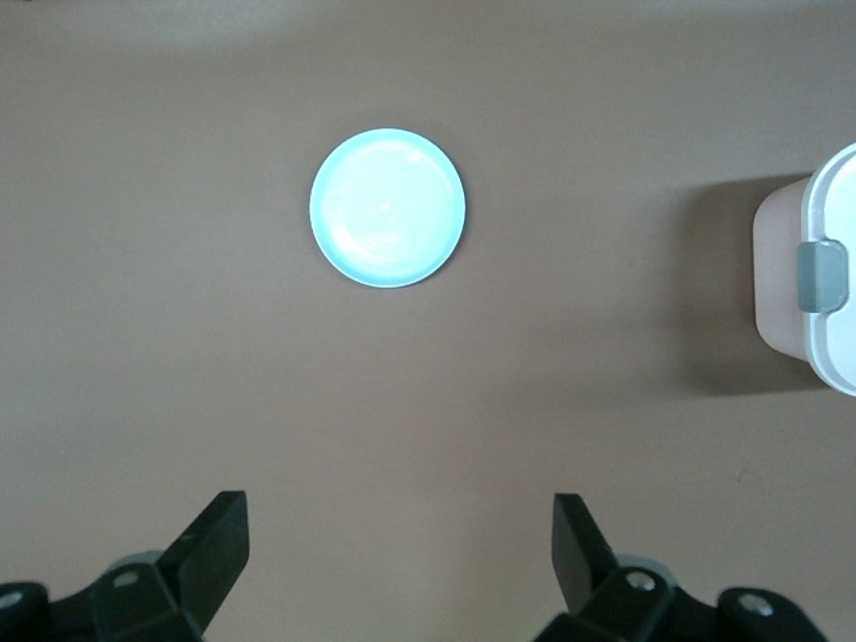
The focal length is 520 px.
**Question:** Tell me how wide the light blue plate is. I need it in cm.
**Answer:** 18.4cm

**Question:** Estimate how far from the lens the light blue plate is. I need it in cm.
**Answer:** 62.4cm

